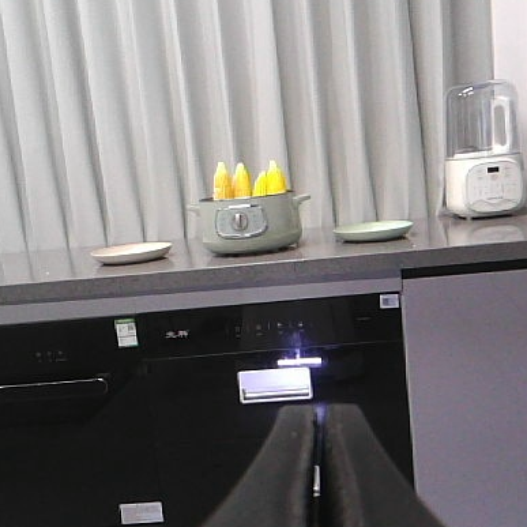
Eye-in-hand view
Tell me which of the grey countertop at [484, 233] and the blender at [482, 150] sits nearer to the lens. grey countertop
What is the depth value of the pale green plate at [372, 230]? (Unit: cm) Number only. 170.2
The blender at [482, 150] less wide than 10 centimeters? no
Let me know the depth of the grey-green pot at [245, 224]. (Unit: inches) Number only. 59.8
